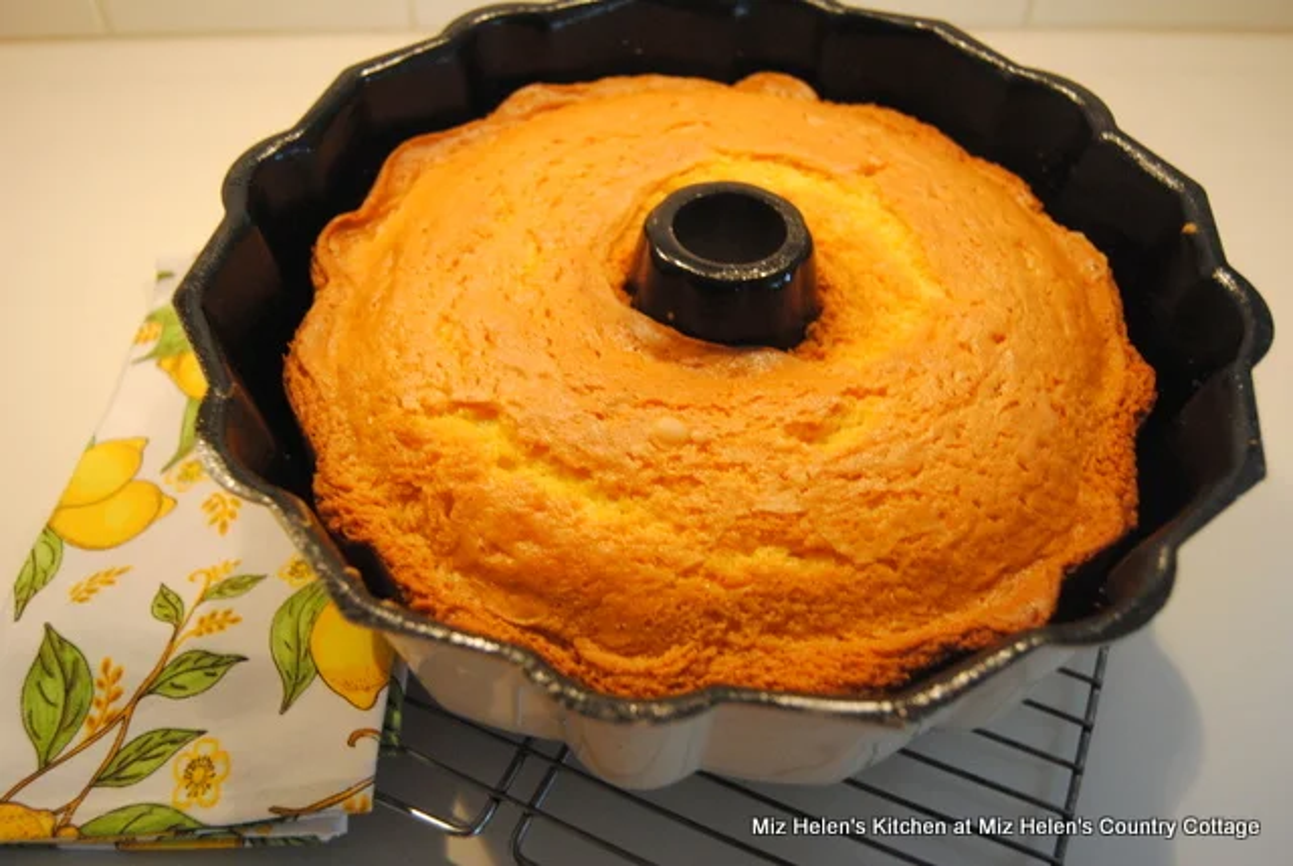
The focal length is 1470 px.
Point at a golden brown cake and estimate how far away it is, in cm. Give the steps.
Position in the image: (706, 439)
Endpoints: (293, 348), (1130, 439)
Size in the image = √((1130 - 293)² + (439 - 348)²) = 842 px
Real size ≈ 21.3 cm
Distance from the camera = focal length × real size / size in the image = 1470 × 21.3 / 842 = 37.2 cm
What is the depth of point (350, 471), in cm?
37.7
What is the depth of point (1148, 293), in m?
0.420
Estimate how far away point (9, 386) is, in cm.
48.8
